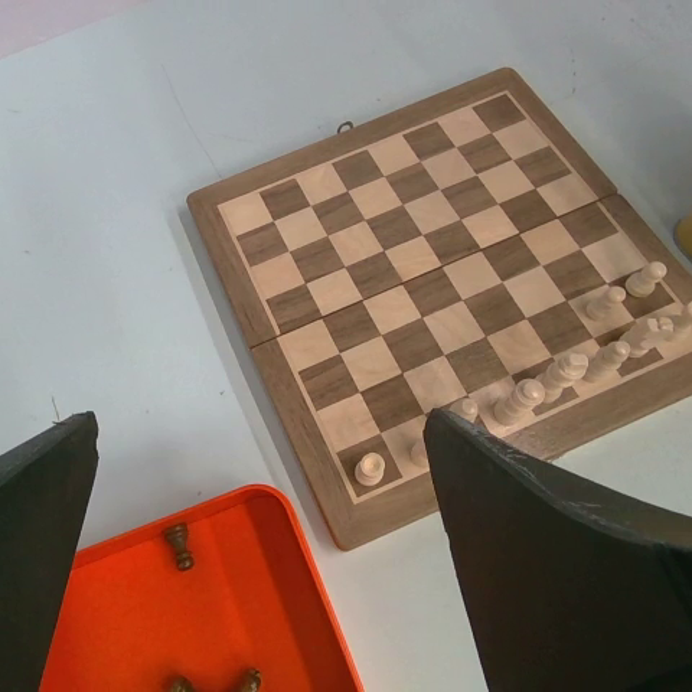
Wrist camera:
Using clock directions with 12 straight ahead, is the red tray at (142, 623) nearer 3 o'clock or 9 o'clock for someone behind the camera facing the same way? 9 o'clock
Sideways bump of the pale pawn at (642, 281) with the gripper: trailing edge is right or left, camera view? left
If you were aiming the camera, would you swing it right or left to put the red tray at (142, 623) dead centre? left
